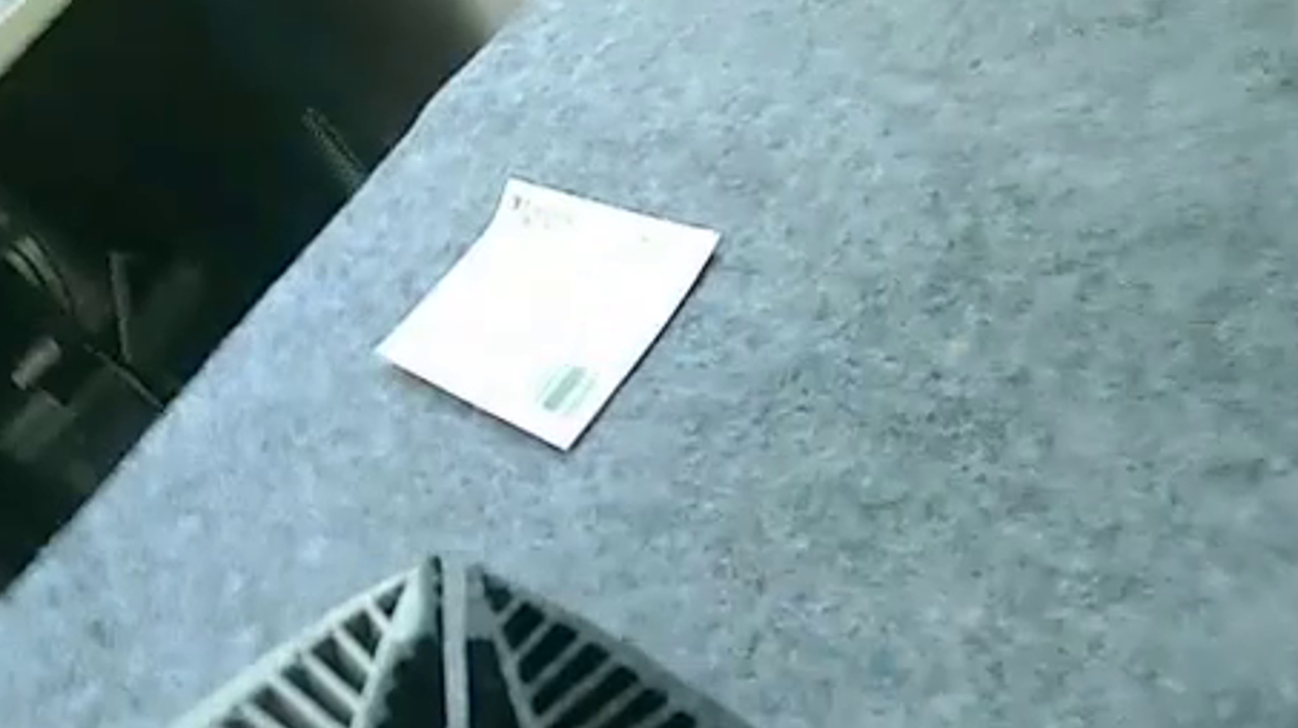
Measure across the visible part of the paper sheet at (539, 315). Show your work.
Actual span ≈ 6.4 cm
Endpoints: (471, 402), (622, 211)
Span in the image = sqrt((622 - 471)^2 + (402 - 211)^2) = 243 px
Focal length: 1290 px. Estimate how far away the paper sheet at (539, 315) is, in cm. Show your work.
Depth = focal length * actual span / span in the image = 1290 * 6.4 / 243 = 34.0 cm
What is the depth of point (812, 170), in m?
0.305
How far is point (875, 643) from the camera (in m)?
0.220
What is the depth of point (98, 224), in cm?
130.8
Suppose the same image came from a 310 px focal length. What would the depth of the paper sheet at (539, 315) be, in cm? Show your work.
Depth = focal length * actual span / span in the image = 310 * 6.4 / 243 = 8.2 cm
